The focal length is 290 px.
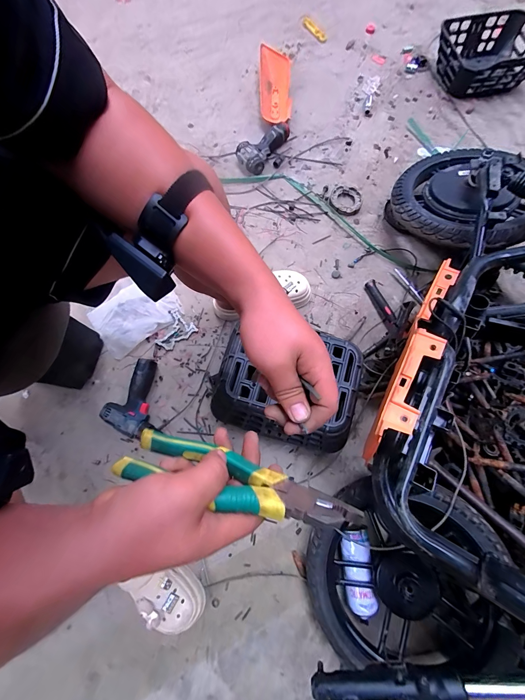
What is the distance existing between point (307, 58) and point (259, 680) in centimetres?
201.4

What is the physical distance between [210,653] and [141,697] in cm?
17.4

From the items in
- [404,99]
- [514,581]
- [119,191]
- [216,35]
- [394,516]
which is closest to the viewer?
[119,191]

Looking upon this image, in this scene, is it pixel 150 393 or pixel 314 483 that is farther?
pixel 150 393

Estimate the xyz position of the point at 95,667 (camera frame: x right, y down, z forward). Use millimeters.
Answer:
(-385, 730, 672)

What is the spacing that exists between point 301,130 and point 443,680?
4.809 ft

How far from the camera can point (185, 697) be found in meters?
0.646

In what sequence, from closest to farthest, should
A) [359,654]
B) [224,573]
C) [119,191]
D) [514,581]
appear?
1. [119,191]
2. [514,581]
3. [359,654]
4. [224,573]

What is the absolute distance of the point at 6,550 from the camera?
0.608ft

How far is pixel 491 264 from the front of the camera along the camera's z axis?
1.902ft

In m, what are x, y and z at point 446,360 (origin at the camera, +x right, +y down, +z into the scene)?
(0.317, 0.019, 0.505)

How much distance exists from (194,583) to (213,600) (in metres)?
0.073

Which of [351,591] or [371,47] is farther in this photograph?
[371,47]

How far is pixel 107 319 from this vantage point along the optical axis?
87.9 centimetres

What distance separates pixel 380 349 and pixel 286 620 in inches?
27.51

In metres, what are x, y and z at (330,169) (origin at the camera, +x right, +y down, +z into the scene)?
(0.243, -0.644, 1.044)

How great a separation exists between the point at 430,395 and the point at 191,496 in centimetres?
43.4

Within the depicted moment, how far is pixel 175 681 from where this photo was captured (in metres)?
0.652

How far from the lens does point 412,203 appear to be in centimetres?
83.1

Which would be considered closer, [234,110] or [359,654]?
[359,654]

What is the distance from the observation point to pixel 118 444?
0.852m

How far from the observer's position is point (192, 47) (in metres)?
1.236

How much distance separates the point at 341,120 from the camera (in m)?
1.098
